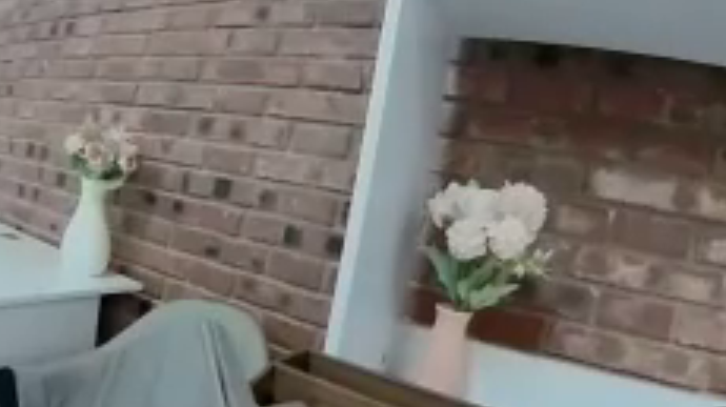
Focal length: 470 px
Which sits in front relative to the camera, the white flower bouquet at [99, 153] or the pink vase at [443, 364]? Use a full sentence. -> Of the white flower bouquet at [99, 153] and the pink vase at [443, 364], the camera is closer to the pink vase.
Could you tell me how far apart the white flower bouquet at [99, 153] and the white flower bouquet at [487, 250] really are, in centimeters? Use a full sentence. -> From the white flower bouquet at [99, 153] to the white flower bouquet at [487, 250] it is 73.0 cm.
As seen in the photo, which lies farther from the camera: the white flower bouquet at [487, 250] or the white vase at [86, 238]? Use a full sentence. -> Of the white flower bouquet at [487, 250] and the white vase at [86, 238], the one farther from the camera is the white vase.
